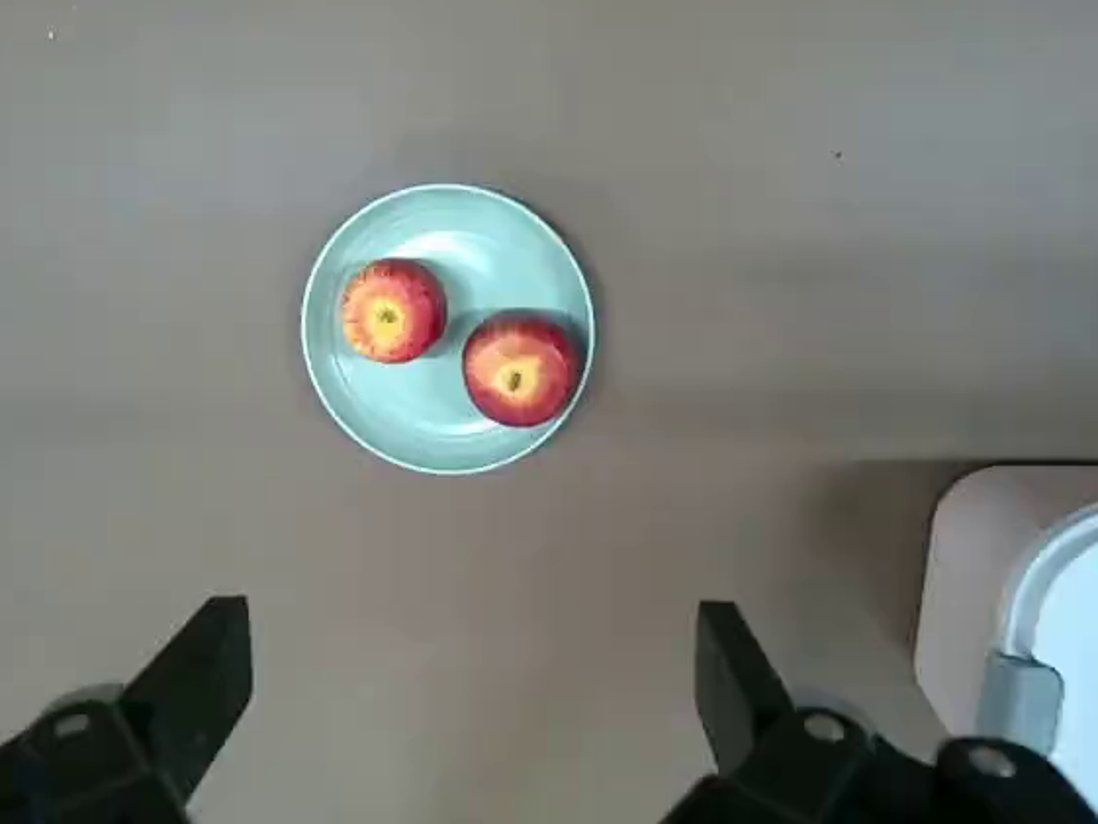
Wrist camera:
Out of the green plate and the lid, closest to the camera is the lid.
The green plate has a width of two hundred one millimetres.
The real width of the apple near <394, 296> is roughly sixty-five millimetres.
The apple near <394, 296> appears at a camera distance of four hundred seventy-two millimetres.
